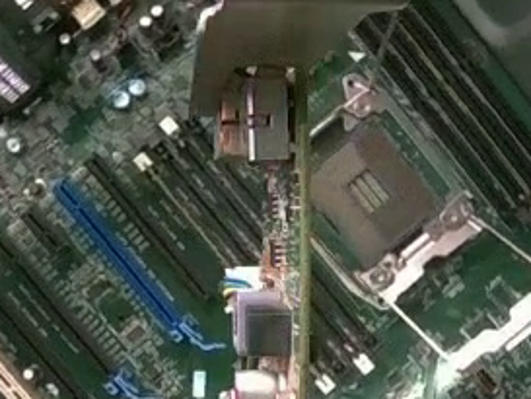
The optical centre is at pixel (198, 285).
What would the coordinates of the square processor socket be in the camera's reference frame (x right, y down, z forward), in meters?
(0.089, -0.043, 0.383)
